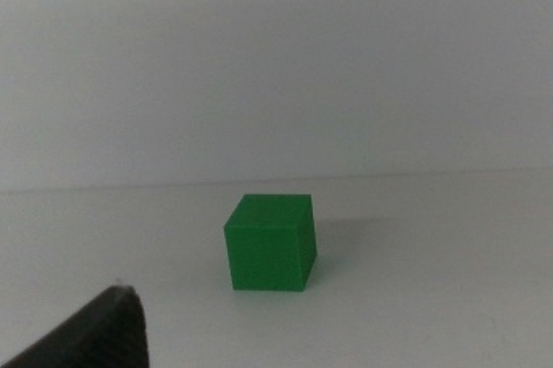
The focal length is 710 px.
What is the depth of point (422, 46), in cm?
61.0
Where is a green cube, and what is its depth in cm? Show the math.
Pixel: (270, 242)
Opposite edges: (270, 195), (270, 291)
Size in pixels = 291 - 195 = 96 px
True size: about 6.7 cm
Depth = focal length * true size / size in pixels = 710 * 6.7 / 96 = 49.6 cm
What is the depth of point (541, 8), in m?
0.592
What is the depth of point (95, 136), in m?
0.658
